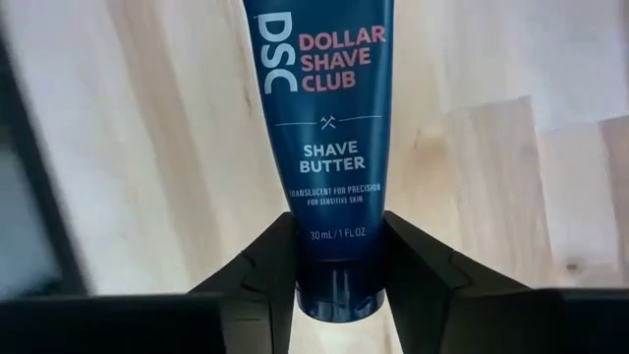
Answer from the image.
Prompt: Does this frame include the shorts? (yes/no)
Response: no

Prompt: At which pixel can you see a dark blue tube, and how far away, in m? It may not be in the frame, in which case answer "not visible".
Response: (324, 117), 0.085m

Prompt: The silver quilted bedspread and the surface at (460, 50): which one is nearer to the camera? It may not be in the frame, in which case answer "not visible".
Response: not visible

